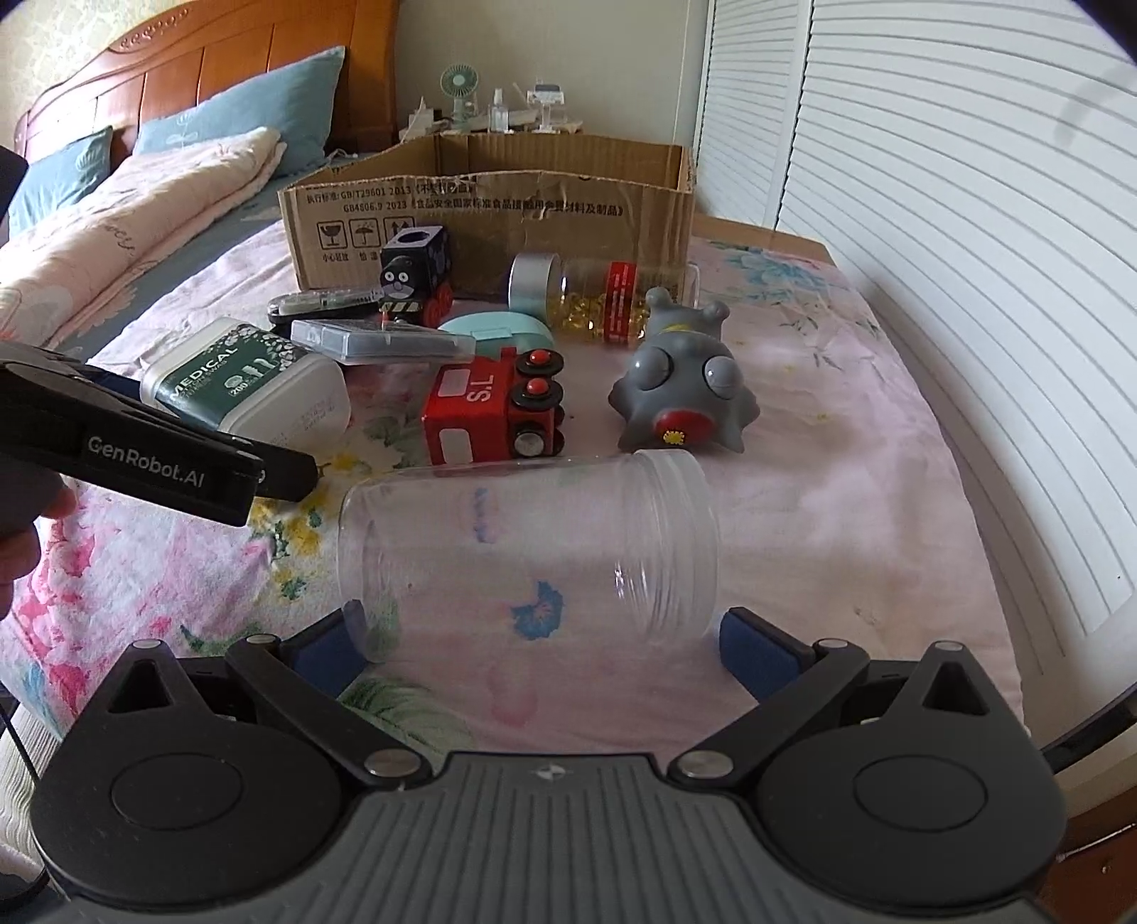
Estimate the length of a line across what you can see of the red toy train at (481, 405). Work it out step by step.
Actual span ≈ 4.9 cm
Edges: (425, 409), (561, 400)
Apparent span = √((561 − 425)² + (409 − 400)²) = 136 px
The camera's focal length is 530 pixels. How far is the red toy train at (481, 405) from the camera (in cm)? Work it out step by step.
Depth = focal length × actual span ÷ apparent span = 530 × 4.9 ÷ 136 = 19.1 cm
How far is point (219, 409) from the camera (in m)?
0.16
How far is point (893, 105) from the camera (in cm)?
36.2
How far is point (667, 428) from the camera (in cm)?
19.5
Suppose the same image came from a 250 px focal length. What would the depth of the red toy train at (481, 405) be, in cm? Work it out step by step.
Depth = focal length × actual span ÷ apparent span = 250 × 4.9 ÷ 136 = 9.0 cm
